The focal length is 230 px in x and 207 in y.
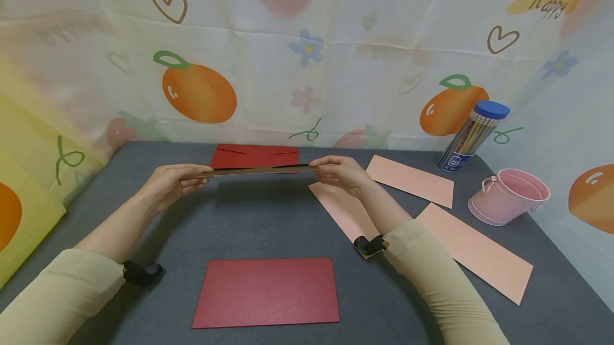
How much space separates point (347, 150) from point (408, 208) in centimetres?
24.1

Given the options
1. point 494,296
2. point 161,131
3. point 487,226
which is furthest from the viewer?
point 161,131

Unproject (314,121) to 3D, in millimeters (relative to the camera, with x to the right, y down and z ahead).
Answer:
(4, -144, 593)

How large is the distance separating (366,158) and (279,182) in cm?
26.5

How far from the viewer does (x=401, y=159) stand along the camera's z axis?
66.1 cm

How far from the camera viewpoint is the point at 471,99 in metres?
0.56

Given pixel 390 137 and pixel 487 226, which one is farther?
pixel 390 137

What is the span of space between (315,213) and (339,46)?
379 mm

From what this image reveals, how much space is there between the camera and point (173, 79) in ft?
1.61

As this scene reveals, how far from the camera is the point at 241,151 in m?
0.63

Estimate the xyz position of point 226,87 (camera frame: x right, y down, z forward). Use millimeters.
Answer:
(-189, -206, 503)

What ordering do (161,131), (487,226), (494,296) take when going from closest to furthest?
(494,296) < (487,226) < (161,131)

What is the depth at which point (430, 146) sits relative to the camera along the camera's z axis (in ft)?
2.24

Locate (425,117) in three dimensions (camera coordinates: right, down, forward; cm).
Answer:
(29.3, -15.9, 60.3)

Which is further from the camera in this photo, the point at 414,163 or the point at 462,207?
the point at 414,163

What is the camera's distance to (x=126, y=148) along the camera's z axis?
1.969 ft

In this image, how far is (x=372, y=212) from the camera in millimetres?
398

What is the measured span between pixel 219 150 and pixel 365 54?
1.423 ft

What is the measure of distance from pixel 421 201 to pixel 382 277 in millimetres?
232

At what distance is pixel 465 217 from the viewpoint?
1.733ft

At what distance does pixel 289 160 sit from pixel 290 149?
0.129 ft

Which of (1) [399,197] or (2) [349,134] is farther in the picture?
(2) [349,134]

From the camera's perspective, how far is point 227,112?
560mm
